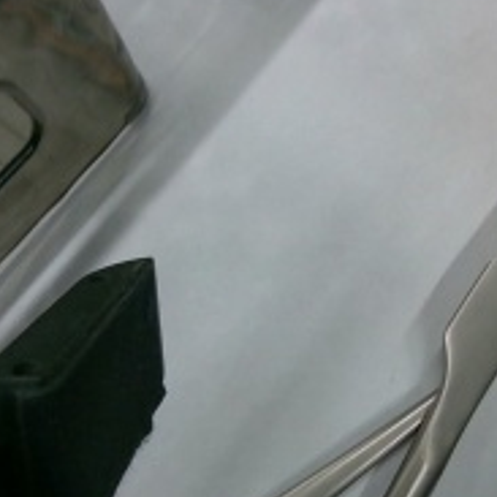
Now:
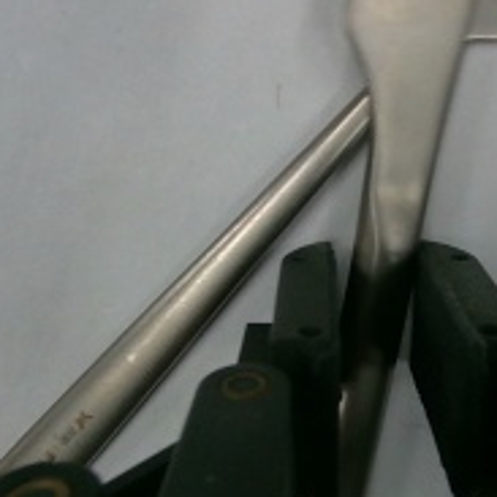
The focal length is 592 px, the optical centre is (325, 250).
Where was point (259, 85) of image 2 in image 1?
[383, 367]
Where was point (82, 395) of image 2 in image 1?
out of view
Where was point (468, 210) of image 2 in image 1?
[494, 467]
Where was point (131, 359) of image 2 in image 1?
out of view
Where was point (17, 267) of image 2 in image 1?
[210, 445]
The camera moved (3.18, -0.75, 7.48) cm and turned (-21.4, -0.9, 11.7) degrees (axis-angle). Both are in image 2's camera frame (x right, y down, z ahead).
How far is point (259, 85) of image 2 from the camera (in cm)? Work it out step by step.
Same point in image 1: (383, 367)
Lens distortion: small
Corrected for the turn = (383, 367) rotated by (21.4, 0.9, -11.7) degrees = (392, 129)
Parallax in x = 392 - 259 = 133 px
Pixels from centre = 392 - 325 = 67 px
Depth = (focal length * move right - pixels from centre * move ahead) / parallax = (592 * 3.18 - 67 * 7.48) / 133 = (1882.56 - 501.16) / 133 = 1381.4 / 133 = 10.4 cm
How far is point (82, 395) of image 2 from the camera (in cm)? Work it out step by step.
Same point in image 1: out of view, so can't triangulate
Depth ~ 11.1 cm
